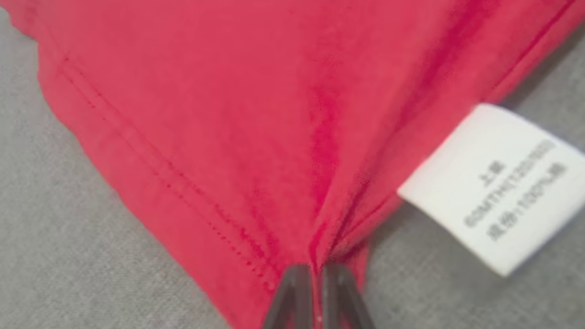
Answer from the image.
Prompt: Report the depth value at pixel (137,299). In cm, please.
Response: The range from the camera to pixel (137,299) is 13.2 centimetres.

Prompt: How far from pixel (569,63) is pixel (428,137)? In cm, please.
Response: The vector from pixel (428,137) to pixel (569,63) has a length of 4.0 centimetres.

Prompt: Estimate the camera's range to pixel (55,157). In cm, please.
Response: In camera coordinates, pixel (55,157) has a depth of 18.7 centimetres.

